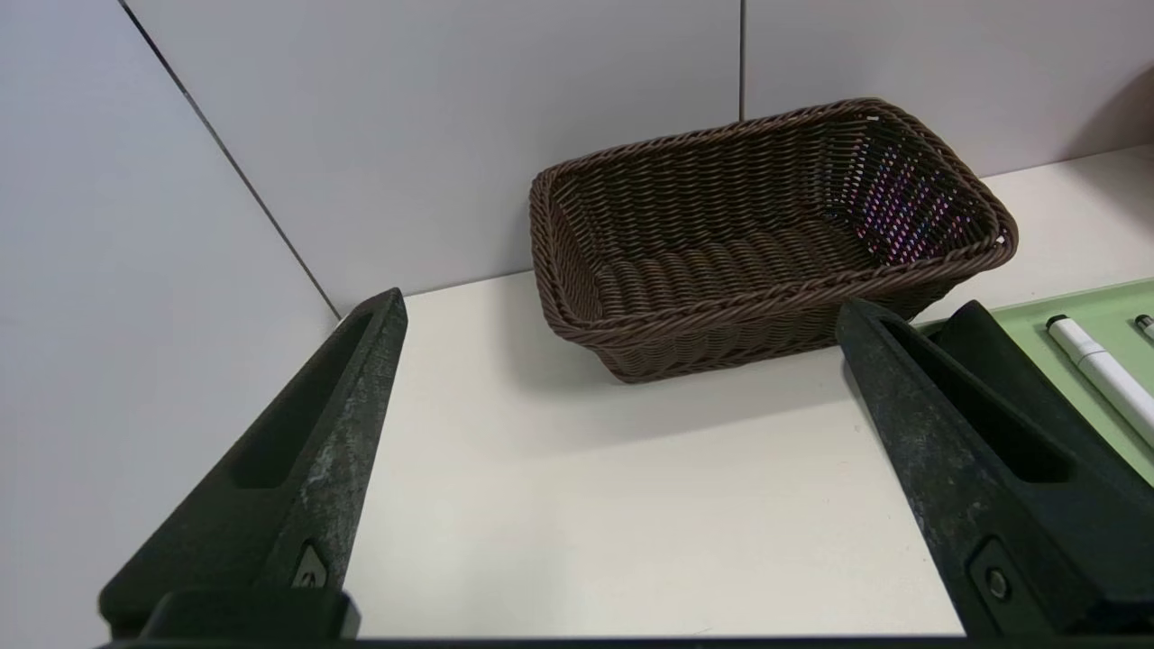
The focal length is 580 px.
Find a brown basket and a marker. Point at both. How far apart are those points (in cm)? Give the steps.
Brown basket: at (715, 231), depth ≈ 51.9 cm
Marker: at (1095, 363), depth ≈ 36.9 cm
Offset in the image plane ≈ 23.3 cm
Depth offset = 51.9 - 36.9 = 15.0 cm
Straight-line distance = √(offset in the image plane² + depth offset²) = √(23.3² + 15.0²) = 27.7 cm
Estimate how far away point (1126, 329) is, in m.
0.393
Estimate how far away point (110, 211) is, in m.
0.335
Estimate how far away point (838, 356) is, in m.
0.425
